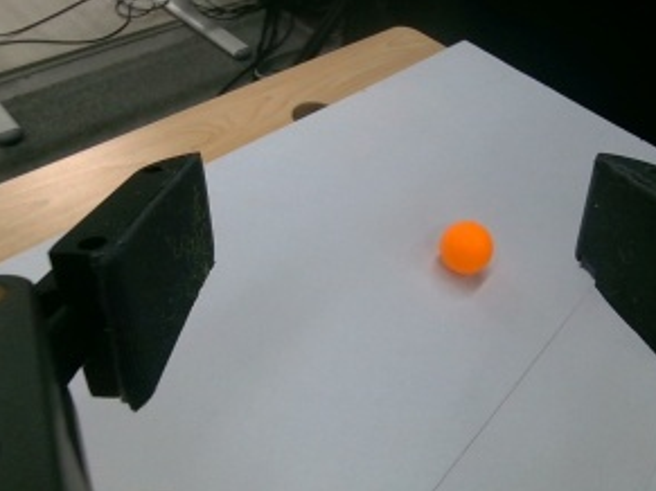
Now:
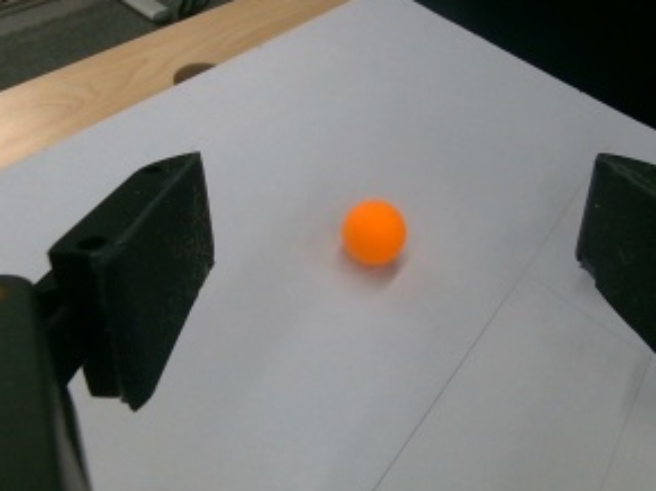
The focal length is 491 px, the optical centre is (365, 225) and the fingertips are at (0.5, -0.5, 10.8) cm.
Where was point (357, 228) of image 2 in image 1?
[452, 243]
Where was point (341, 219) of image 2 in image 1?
[438, 236]
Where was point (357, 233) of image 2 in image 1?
[452, 246]
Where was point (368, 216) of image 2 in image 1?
[462, 234]
